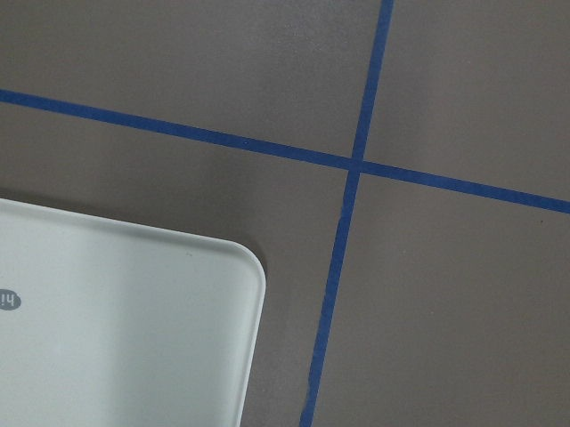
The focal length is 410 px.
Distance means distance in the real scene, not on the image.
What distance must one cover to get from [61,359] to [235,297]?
0.148m

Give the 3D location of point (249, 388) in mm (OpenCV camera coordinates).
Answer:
(-29, 144, 336)

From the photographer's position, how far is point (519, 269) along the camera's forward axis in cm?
34.7

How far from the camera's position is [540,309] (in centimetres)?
34.7

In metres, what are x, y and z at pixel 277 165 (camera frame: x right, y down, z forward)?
(-0.006, -0.039, 0.341)

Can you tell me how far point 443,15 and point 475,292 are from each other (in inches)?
9.27

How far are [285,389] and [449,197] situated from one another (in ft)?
0.688

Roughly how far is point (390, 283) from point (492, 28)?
0.233 metres

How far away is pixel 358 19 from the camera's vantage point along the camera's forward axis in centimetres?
34.4

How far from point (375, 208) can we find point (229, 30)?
0.628 feet

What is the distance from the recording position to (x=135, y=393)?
331 millimetres

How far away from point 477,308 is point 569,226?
106mm

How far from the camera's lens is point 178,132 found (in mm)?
338

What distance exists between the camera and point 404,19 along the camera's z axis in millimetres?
346

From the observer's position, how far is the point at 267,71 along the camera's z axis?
0.341 m

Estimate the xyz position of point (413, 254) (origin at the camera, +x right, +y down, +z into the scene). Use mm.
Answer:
(107, 36, 344)

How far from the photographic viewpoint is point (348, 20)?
13.55 inches

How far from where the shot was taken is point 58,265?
0.330 m
